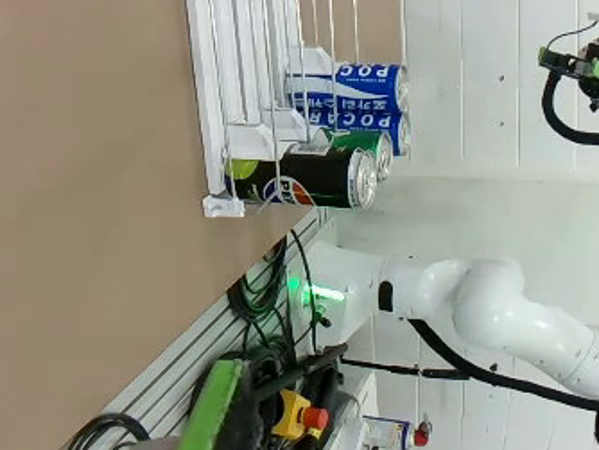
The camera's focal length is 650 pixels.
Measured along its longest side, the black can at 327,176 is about 5.3 in.
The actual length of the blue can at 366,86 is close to 5.2 in.
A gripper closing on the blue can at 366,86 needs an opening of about 2.1 in.
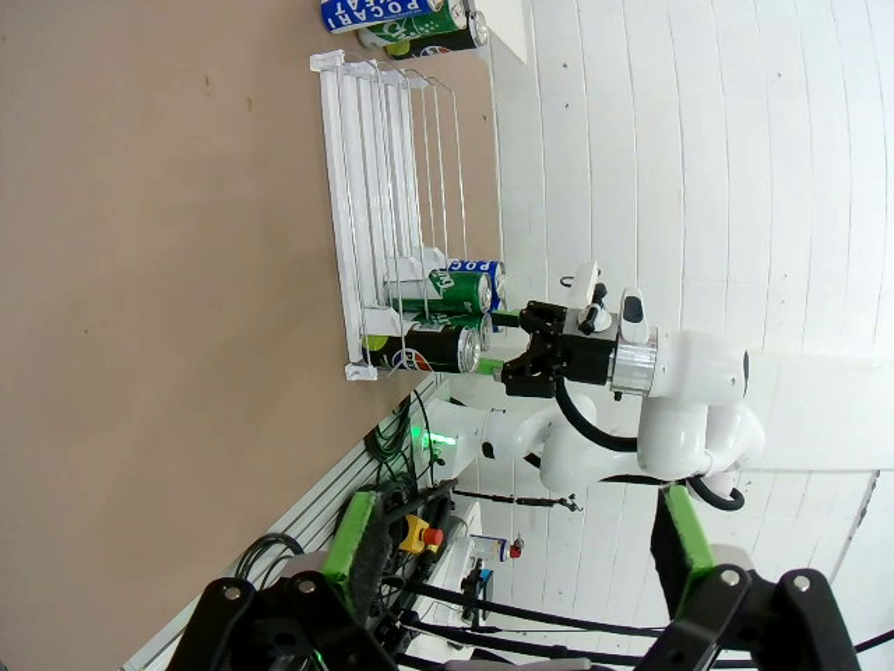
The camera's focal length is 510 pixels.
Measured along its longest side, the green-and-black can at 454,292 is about 5.1 in.
